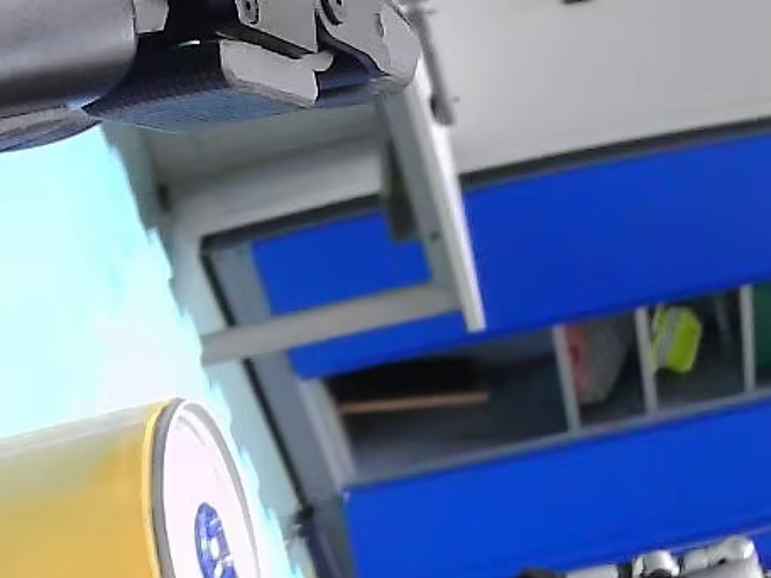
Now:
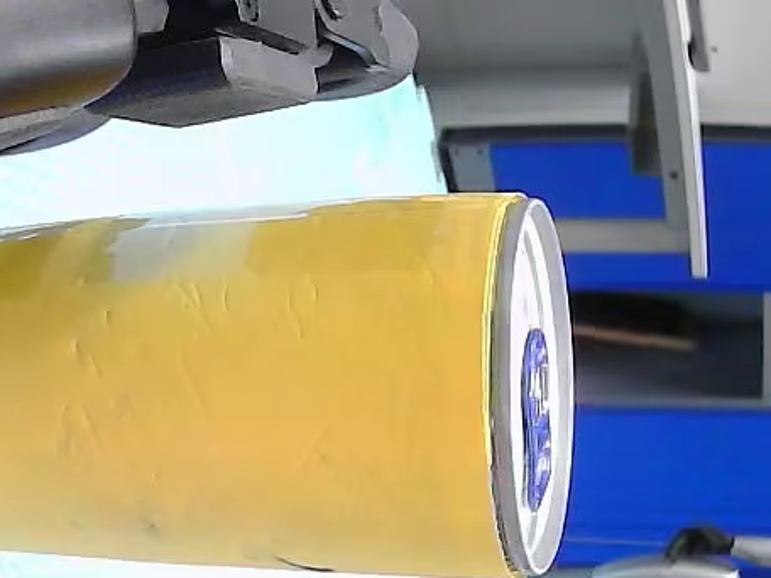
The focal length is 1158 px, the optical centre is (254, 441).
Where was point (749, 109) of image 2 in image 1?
[505, 149]
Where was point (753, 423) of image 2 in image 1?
[565, 457]
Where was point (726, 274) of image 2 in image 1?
[506, 318]
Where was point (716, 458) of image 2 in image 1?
[533, 500]
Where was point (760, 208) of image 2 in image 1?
[531, 246]
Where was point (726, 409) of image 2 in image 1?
[533, 451]
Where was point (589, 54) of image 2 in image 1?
[333, 131]
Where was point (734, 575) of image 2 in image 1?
out of view
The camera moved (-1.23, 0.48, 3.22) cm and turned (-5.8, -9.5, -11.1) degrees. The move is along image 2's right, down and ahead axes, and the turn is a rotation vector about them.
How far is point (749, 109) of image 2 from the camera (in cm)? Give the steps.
Same point in image 1: (505, 149)
Lens distortion: too large to triangulate
Depth ≈ 222.7 cm
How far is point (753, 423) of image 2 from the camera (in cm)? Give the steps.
Same point in image 1: (565, 457)
Lens distortion: too large to triangulate
Depth ≈ 300.5 cm
